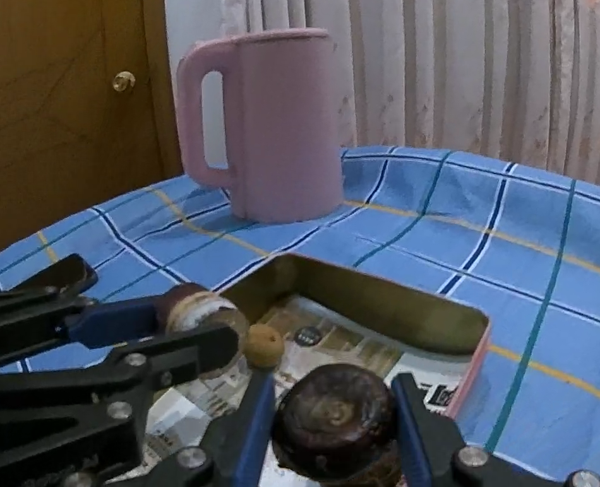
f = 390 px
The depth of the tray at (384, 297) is 22.9 centimetres.
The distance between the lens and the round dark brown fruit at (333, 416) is 9.8 centimetres.
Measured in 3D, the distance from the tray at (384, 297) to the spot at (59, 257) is 35.7 centimetres.
